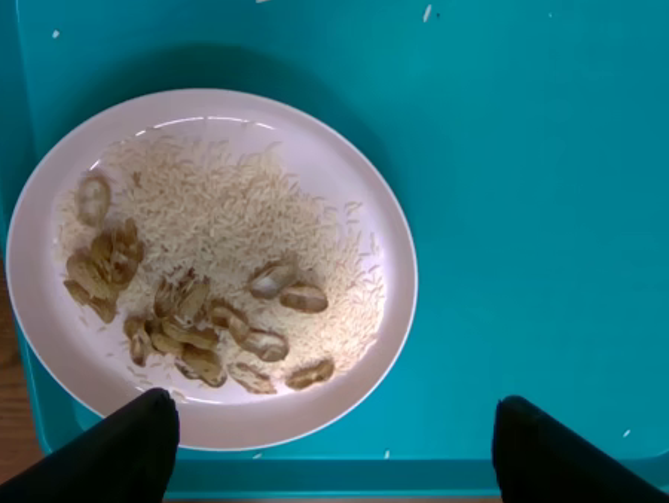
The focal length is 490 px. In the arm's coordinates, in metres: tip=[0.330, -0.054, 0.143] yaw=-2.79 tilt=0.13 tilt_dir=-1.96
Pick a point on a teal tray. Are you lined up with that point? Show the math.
Teal tray: pixel (571, 151)
Spot straight below the gripper: (310, 209)
Offset right in the image: about 0.128 m
Offset up in the image: about 0.026 m
Image right, in the arm's axes = (cos(yaw), sin(yaw)) = (cos(-2.79), sin(-2.79)) = (-0.939, -0.344)
Image up, in the arm's axes = (-sin(yaw), cos(yaw)) = (0.344, -0.939)
Move = offset right * image right + offset up * image up = 0.128 * (-0.939, -0.344) + 0.026 * (0.344, -0.939) = (-0.111, -0.068) m
Goal = tip + move = (0.330, -0.054) + (-0.111, -0.068) = (0.219, -0.122) m
Distance to move = sqrt((-0.111)^2 + (-0.068)^2) = 0.130 m
Lined up (within 0.02 m)? 0.130 >= 0.02, so no
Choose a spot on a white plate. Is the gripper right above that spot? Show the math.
White plate: pixel (232, 421)
Spot straight below the gripper: (310, 209)
Offset right in the image: about -0.044 m
Offset up in the image: about -0.121 m
Image right, in the arm's axes = (cos(yaw), sin(yaw)) = (cos(-2.79), sin(-2.79)) = (-0.939, -0.344)
Image up, in the arm's axes = (-sin(yaw), cos(yaw)) = (0.344, -0.939)
Move = offset right * image right + offset up * image up = -0.044 * (-0.939, -0.344) + (-0.121) * (0.344, -0.939) = (0.000, 0.129) m
Goal = tip + move = (0.330, -0.054) + (0.000, 0.129) = (0.330, 0.075) m
Distance to move = sqrt(0.000^2 + 0.129^2) = 0.129 m
Lined up (within 0.02 m)? 0.129 >= 0.02, so no
